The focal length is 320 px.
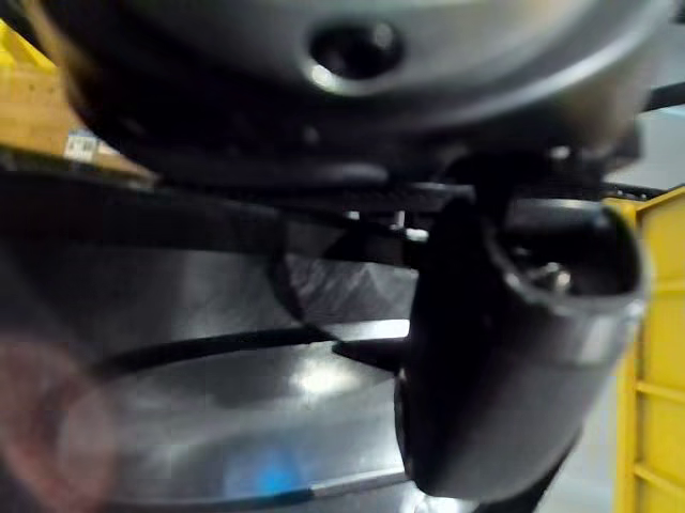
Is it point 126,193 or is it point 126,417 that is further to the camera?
point 126,417

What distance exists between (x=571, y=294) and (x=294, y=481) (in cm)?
10.2

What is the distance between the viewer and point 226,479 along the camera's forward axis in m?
0.101

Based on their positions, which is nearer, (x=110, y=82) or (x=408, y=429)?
(x=110, y=82)

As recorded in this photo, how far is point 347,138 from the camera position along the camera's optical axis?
48 millimetres

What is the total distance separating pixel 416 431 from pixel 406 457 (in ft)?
0.034

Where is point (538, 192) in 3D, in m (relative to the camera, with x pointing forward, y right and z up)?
(0.049, 0.028, 0.012)

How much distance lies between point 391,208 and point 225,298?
0.048 m

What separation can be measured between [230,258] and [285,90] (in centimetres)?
4.5

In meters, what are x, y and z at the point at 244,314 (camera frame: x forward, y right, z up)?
(0.085, -0.030, -0.011)

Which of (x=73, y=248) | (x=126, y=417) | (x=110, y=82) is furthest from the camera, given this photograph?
(x=126, y=417)

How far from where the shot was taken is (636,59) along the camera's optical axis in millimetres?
40

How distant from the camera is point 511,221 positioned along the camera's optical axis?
0.049 meters

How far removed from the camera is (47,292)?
7.1 cm

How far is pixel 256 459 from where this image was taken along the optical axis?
10.1cm

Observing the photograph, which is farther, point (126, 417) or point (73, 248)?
point (126, 417)

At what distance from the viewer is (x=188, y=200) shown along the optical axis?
65mm

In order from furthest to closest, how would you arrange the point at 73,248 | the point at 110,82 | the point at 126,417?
the point at 126,417, the point at 73,248, the point at 110,82

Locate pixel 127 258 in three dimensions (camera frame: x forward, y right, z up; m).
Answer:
(0.074, -0.053, 0.004)

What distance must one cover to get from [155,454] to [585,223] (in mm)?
122

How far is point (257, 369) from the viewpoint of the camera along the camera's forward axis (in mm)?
92

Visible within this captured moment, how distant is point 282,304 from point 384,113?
0.187 ft

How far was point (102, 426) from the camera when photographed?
8.9 cm
